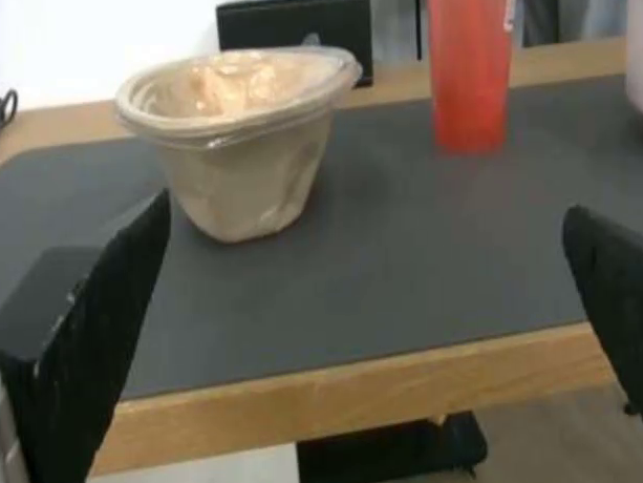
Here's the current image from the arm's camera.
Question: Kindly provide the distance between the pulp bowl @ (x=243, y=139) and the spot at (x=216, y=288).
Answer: 6.4 cm

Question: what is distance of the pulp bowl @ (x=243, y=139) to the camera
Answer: 24.2 cm

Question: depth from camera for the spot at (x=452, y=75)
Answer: 38.0 cm

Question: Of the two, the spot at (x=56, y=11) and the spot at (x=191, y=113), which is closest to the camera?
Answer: the spot at (x=191, y=113)

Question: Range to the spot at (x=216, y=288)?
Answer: 27.0 cm

